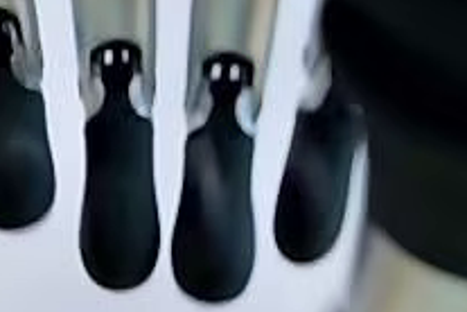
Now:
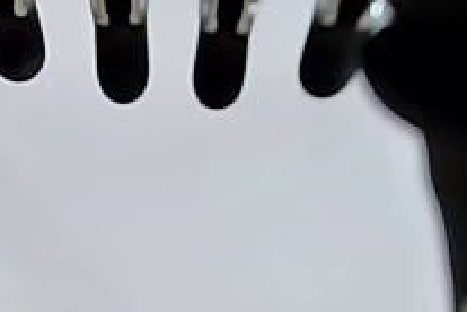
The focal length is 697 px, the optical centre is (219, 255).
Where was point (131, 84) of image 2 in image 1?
moved
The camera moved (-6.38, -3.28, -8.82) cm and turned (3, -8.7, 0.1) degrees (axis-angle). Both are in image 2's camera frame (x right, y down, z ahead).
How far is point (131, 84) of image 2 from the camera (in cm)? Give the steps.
Match in image 1: it moved, so can't triangulate
Depth: about 18.7 cm
